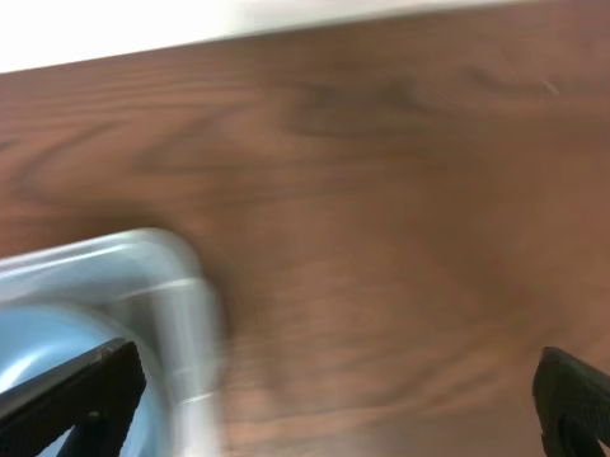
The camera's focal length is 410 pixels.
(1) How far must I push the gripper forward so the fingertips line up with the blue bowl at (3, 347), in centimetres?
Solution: 16.7 cm
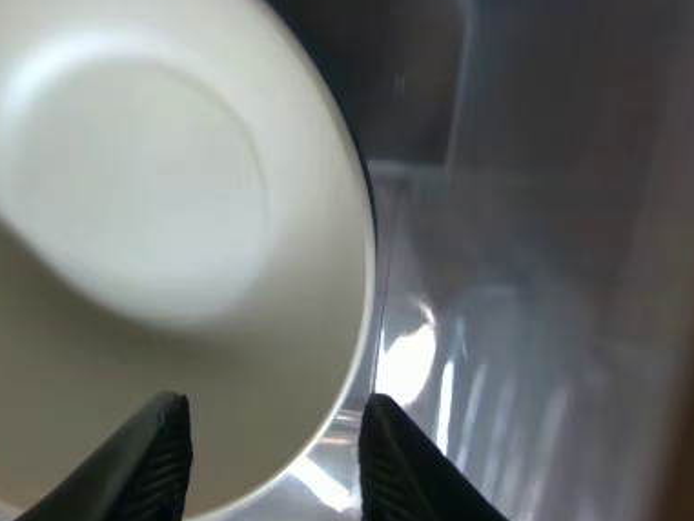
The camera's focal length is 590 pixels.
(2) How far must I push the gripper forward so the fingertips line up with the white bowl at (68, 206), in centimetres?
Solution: 14.1 cm
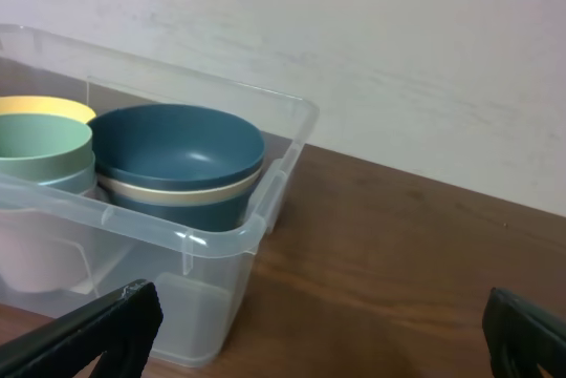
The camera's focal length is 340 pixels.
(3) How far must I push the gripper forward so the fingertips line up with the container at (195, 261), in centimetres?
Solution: 6.8 cm
